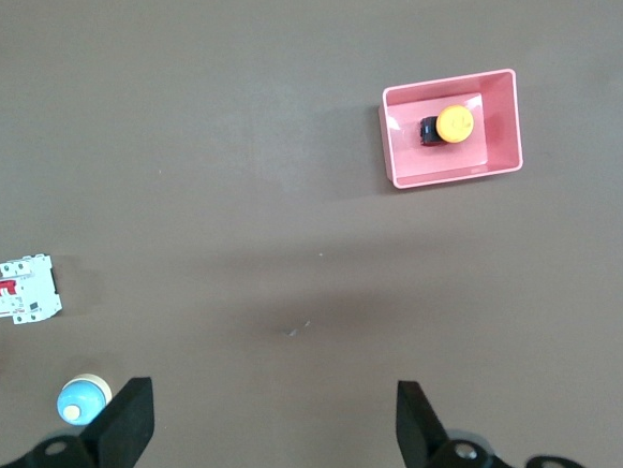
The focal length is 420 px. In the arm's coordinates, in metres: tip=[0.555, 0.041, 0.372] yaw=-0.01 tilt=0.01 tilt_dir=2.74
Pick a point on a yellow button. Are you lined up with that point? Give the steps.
Yellow button: at (455, 120)
Going straight down, the gripper lands at: (297, 253)
Error right in the image: about 0.169 m
Error up in the image: about 0.152 m
Image right, in the arm's axes = (cos(yaw), sin(yaw)) = (cos(-0.01), sin(-0.01)) = (1.000, -0.010)
Image up, in the arm's axes = (-sin(yaw), cos(yaw)) = (0.010, 1.000)
Move = error right * image right + error up * image up = 0.169 * (1.000, -0.010) + 0.152 * (0.010, 1.000) = (0.171, 0.150) m
Goal = tip + move = (0.555, 0.041) + (0.171, 0.150) = (0.726, 0.191) m
Length of the move = sqrt(0.171^2 + 0.150^2) = 0.227 m
Lined up (within 0.02 m)? 0.227 >= 0.02, so no
